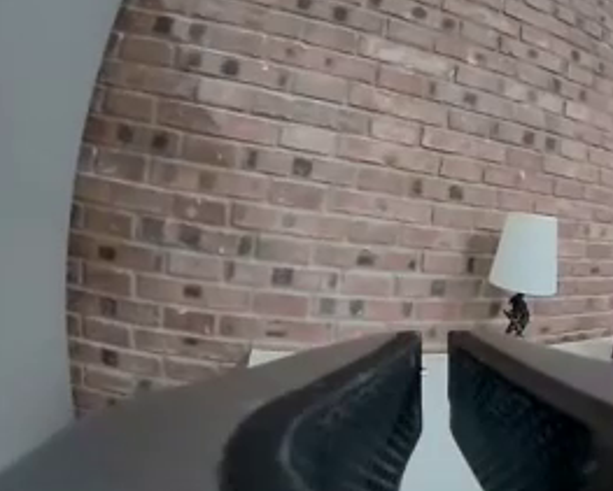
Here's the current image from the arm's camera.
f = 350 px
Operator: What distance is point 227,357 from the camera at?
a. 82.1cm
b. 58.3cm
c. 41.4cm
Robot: a
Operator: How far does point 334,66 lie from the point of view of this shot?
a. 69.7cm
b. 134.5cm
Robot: a
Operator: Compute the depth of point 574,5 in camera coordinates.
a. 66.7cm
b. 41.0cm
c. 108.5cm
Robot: a
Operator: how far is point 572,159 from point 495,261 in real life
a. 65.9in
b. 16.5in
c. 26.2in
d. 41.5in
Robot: b
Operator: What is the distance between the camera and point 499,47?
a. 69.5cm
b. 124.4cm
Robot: a
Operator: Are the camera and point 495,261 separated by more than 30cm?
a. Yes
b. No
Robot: a
